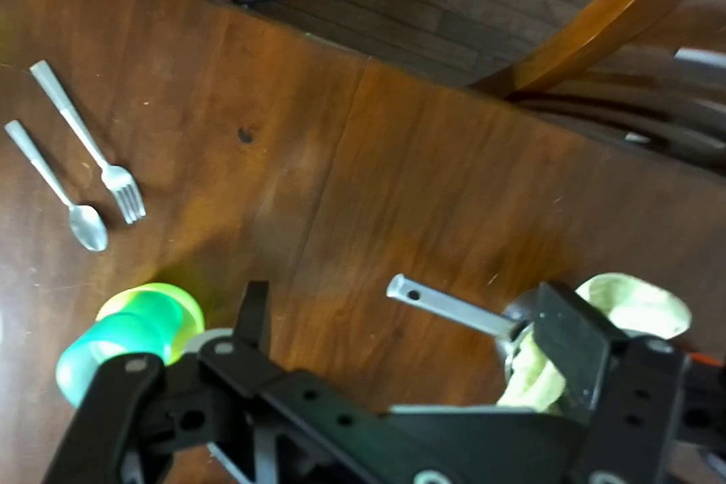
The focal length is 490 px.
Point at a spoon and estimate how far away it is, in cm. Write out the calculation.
Position in the image: (85, 220)
Endpoints: (19, 122), (103, 250)
Apparent span = √((103 − 19)² + (250 − 122)²) = 153 px
Physical span ≈ 16.1 cm
Distance = focal length × physical span ÷ apparent span = 490 × 16.1 ÷ 153 = 51.6 cm
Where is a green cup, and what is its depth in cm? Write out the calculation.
Position in the image: (150, 316)
Endpoints: (55, 369), (197, 304)
Apparent span = √((197 − 55)² + (369 − 304)²) = 156 px
Physical span ≈ 15.5 cm
Distance = focal length × physical span ÷ apparent span = 490 × 15.5 ÷ 156 = 48.7 cm
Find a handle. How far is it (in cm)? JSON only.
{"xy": [16, 132], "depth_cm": 53.1}
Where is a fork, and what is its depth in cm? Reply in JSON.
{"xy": [117, 179], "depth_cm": 54.0}
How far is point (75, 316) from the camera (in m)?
0.597
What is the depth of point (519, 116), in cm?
51.3
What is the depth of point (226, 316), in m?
0.586
